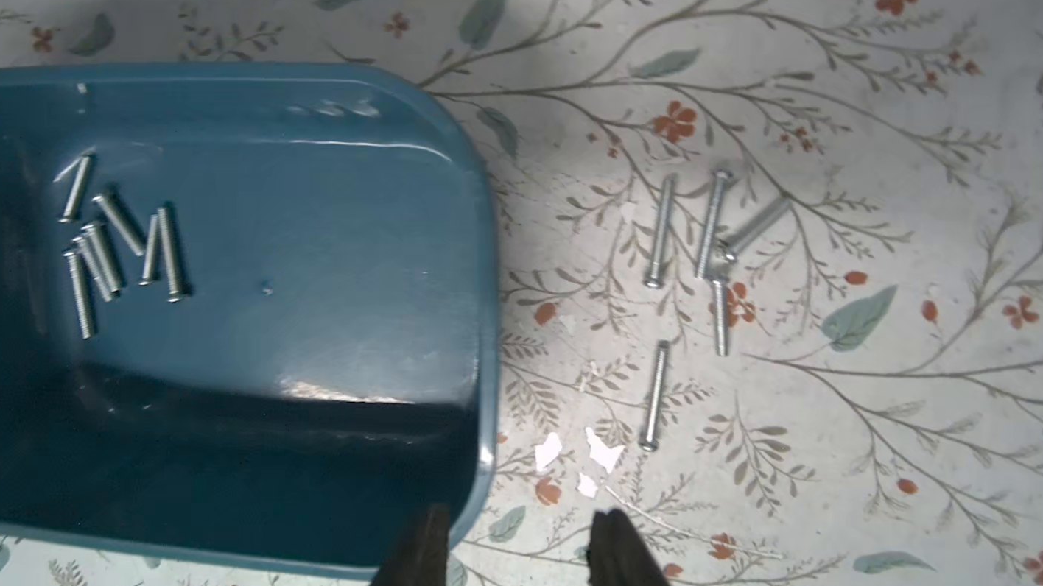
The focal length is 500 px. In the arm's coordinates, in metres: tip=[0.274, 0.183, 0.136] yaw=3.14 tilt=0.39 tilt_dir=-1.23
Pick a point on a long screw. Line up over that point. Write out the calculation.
Long screw: pixel (659, 364)
Going straight down, the gripper lands at: (568, 343)
Gap right in the picture ~ 0.040 m
Gap up in the picture ~ -0.006 m
Picture right, in the arm's axes = (cos(yaw), sin(yaw)) = (cos(3.14), sin(3.14)) = (-1.000, 0.002)
Picture up, in the arm's axes = (-sin(yaw), cos(yaw)) = (-0.002, -1.000)
Move = gap right * picture right + gap up * picture up = 0.040 * (-1.000, 0.002) + (-0.006) * (-0.002, -1.000) = (-0.040, 0.006) m
Goal = tip + move = (0.274, 0.183) + (-0.040, 0.006) = (0.234, 0.189) m
Distance to move = sqrt((-0.040)**2 + 0.006**2) = 0.040 m
Lined up before moving (within 0.02 m)? 0.040 >= 0.02, so no
